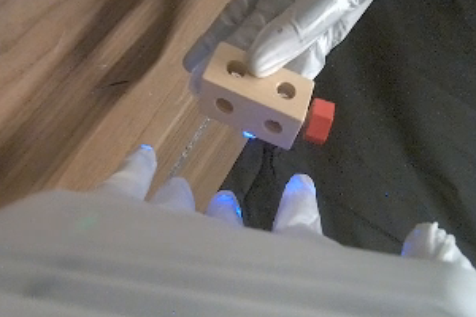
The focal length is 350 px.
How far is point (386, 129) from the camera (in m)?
0.802
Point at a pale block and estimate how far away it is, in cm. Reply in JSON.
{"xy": [253, 95], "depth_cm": 20.5}
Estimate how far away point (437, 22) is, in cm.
93.6
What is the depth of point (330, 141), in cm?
77.8
